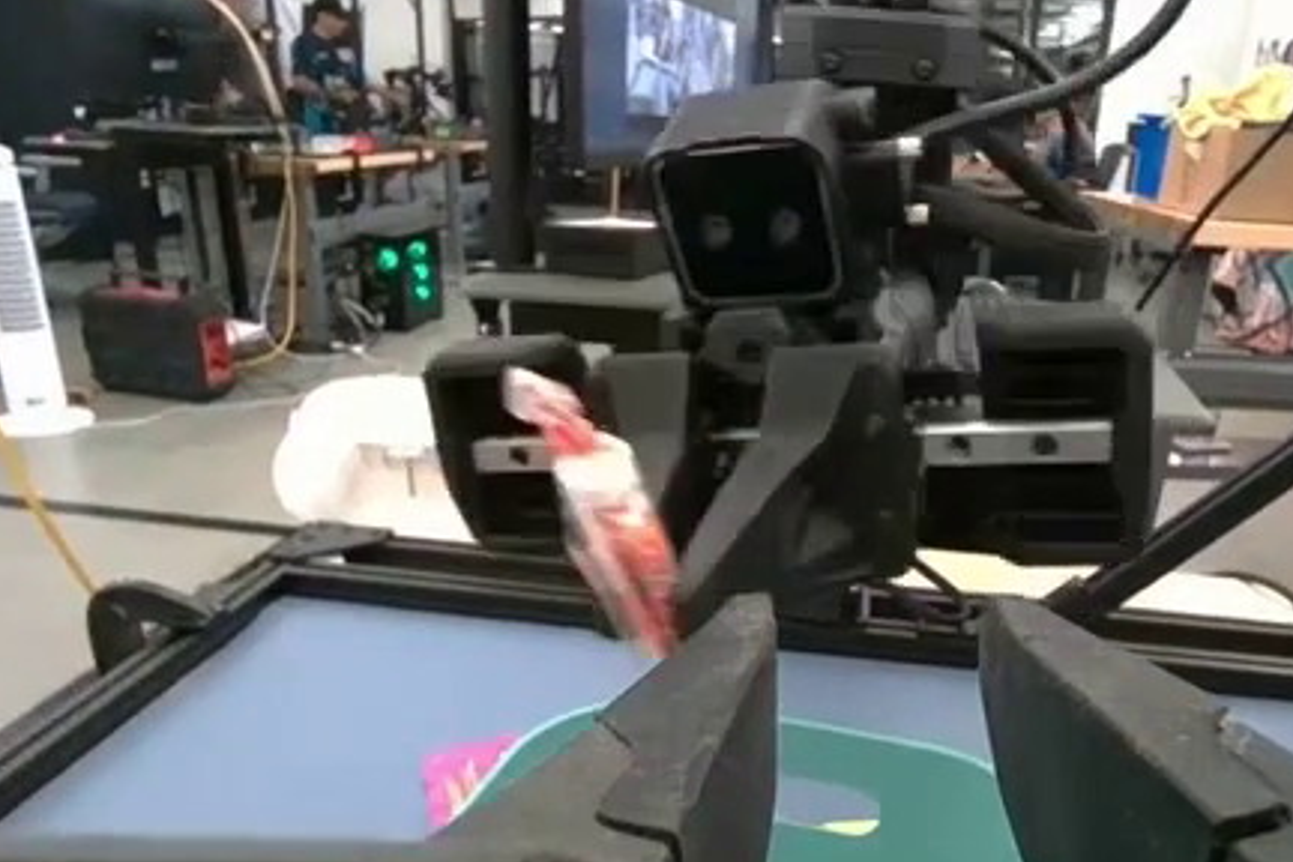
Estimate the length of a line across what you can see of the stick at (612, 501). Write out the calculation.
True size: about 1.4 cm
Endpoints: (566, 522), (643, 489)
Size in pixels = sqrt((643 - 566)^2 + (522 - 489)^2) = 84 px
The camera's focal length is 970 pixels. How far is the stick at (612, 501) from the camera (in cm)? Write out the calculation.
Distance = focal length * true size / size in pixels = 970 * 1.4 / 84 = 16.2 cm
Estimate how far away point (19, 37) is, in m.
3.480
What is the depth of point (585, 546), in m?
0.165
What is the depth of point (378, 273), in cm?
442.3
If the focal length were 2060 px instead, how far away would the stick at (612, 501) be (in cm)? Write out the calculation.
Distance = focal length * true size / size in pixels = 2060 * 1.4 / 84 = 34.3 cm
